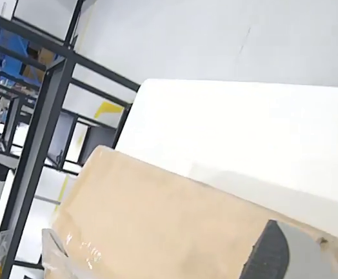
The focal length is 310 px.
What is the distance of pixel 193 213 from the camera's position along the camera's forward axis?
0.191 m

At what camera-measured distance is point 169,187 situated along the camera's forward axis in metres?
0.222

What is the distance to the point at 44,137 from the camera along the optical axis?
30.98 inches

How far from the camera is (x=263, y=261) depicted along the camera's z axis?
0.094 m

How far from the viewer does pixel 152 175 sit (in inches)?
9.69

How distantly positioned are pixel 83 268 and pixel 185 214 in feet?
0.381

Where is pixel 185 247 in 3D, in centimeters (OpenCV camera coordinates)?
(0.9, 6.3, 18.1)

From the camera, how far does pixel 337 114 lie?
336 mm

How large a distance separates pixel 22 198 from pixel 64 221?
1.818ft

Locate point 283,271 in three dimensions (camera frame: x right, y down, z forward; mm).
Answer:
(31, 36, 85)

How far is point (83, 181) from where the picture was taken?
353 millimetres

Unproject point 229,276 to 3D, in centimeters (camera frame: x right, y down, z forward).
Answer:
(2.9, 6.6, 15.0)

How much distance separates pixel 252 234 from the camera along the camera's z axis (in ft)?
0.504

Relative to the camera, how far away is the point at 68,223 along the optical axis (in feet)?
1.065
